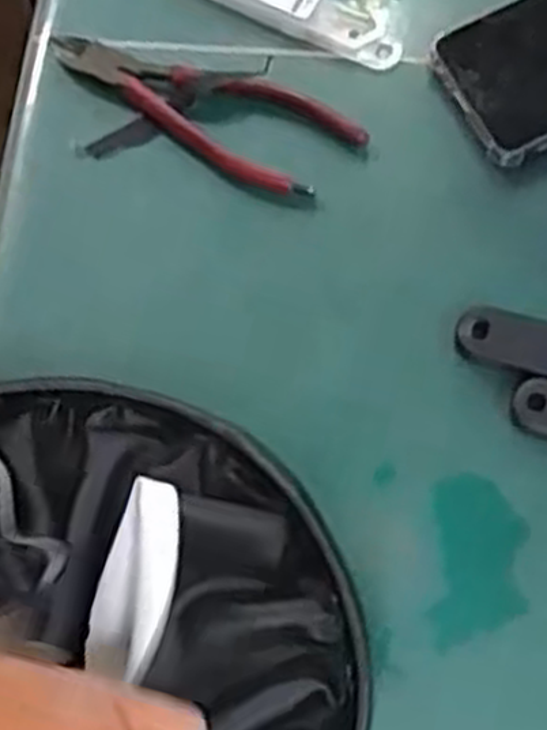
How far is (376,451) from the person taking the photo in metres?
0.463

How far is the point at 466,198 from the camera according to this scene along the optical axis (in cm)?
50.1

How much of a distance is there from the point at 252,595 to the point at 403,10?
12.29 inches

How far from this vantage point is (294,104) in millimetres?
519

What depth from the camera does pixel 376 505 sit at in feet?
1.504

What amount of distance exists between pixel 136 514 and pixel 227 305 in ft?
0.500

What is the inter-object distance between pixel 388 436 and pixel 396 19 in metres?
0.218

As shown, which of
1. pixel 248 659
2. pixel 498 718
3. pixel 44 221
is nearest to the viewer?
pixel 248 659

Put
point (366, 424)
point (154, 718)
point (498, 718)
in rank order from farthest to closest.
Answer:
point (366, 424)
point (498, 718)
point (154, 718)

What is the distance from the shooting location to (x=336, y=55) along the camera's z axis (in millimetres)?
531

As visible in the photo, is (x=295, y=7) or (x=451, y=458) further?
(x=295, y=7)

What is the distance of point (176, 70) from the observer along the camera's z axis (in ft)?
1.732

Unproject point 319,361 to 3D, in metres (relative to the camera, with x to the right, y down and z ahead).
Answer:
(0.021, -0.002, 0.483)

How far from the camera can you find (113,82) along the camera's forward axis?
530 mm

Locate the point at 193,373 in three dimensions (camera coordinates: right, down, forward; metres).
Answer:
(-0.037, 0.004, 0.490)

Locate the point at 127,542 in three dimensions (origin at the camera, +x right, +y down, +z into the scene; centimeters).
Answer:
(-5.1, 6.3, 37.5)

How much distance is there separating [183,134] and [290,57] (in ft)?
0.226

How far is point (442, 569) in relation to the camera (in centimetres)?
44.7

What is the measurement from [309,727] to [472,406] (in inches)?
6.39

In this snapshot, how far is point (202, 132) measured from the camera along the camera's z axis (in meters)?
0.518

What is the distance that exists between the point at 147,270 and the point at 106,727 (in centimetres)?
24.4

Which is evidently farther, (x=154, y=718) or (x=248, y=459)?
(x=248, y=459)

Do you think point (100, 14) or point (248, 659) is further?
point (100, 14)
